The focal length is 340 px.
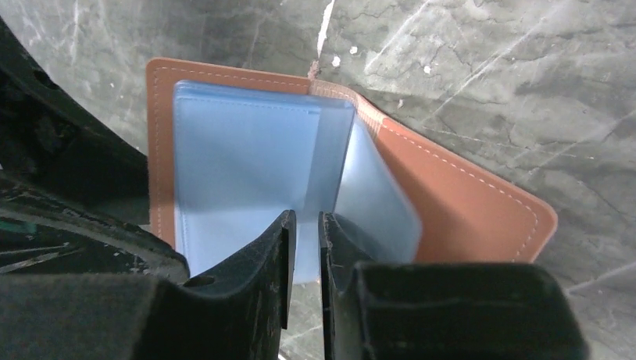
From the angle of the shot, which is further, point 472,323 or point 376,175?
point 376,175

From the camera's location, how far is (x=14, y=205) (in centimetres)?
9.4

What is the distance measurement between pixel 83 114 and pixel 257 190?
76 millimetres

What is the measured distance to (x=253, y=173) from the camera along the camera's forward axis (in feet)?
0.459

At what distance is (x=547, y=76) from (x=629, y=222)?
0.051m

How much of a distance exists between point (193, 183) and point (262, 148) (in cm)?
3.2

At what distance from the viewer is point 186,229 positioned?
147 mm

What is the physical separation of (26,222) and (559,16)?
16.4 cm

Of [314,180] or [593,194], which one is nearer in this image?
[593,194]

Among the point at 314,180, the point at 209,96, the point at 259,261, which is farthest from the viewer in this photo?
the point at 314,180

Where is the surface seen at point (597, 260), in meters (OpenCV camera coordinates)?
(0.091, 0.026, 0.109)

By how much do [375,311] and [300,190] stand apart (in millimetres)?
116

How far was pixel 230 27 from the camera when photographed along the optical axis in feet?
0.510

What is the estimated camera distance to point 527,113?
105 mm

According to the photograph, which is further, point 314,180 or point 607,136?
point 314,180

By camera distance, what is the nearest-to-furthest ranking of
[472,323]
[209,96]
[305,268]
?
[472,323]
[209,96]
[305,268]

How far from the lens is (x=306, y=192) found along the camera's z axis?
0.490 feet

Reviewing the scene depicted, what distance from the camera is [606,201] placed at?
0.335 ft

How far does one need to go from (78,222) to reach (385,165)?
0.347ft

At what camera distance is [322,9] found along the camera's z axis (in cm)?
12.9

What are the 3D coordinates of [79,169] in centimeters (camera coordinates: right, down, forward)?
(-9.6, -0.4, 13.6)

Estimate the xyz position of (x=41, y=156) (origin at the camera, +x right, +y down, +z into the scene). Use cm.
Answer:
(-10.8, -0.9, 13.1)

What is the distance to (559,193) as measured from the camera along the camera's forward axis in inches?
4.26
